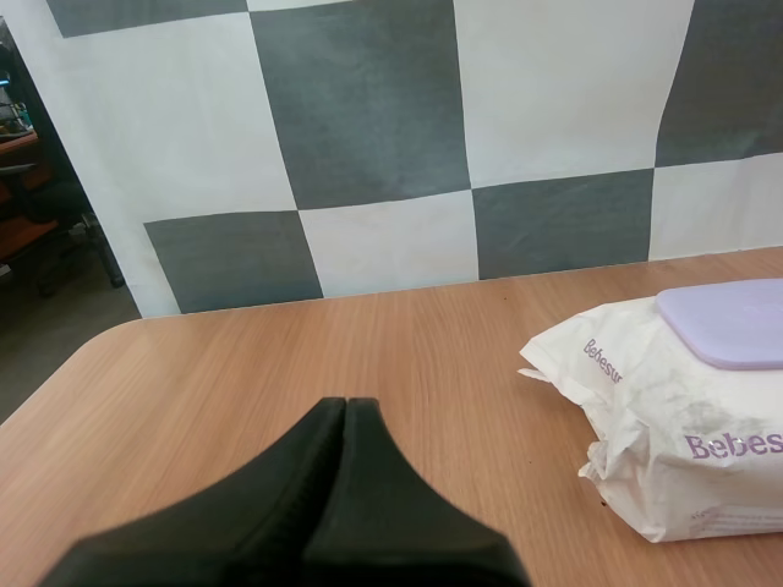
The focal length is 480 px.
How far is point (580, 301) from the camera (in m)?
0.390
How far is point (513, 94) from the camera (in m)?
0.369
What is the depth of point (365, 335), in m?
0.396
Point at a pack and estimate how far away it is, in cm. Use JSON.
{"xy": [666, 416], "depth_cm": 20.0}
